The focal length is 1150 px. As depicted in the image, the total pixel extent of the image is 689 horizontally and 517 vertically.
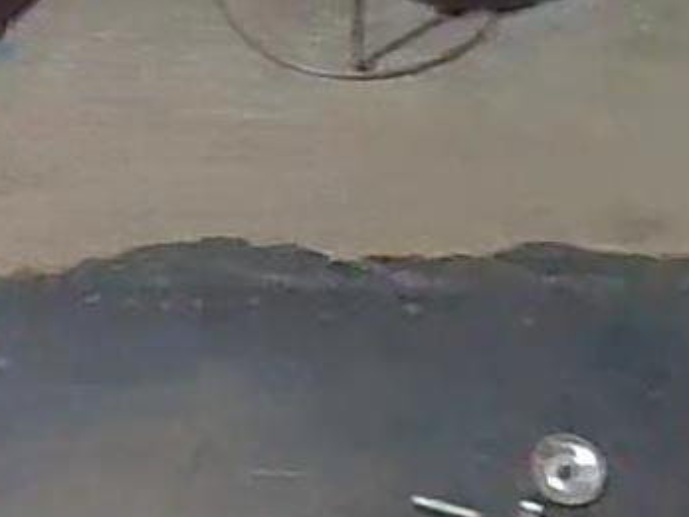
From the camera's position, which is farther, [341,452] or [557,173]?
[557,173]

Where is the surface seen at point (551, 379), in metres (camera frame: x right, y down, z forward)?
(0.146, 0.084, 0.818)

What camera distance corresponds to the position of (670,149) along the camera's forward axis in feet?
3.11

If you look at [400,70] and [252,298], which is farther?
[400,70]

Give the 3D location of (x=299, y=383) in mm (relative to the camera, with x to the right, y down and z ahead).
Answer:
(-30, 83, 798)

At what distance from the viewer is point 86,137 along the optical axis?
0.94m

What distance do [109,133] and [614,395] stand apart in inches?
17.70

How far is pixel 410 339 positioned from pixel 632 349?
6.28 inches

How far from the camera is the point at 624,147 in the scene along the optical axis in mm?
948

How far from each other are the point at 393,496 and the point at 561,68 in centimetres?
39.5

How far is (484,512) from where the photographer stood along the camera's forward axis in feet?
2.49

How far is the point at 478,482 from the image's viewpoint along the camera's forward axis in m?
0.77

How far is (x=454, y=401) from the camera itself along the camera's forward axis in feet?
2.63

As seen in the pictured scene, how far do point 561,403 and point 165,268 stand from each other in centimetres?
29.4

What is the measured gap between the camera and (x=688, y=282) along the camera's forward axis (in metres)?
0.84

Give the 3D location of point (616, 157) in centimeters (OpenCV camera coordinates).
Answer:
(22.8, -8.4, 94.7)

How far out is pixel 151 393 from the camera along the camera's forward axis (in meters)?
0.79

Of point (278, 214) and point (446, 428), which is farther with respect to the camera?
point (278, 214)

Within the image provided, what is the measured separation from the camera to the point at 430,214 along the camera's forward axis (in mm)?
945

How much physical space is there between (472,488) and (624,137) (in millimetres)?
343

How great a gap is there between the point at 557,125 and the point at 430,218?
0.13 metres
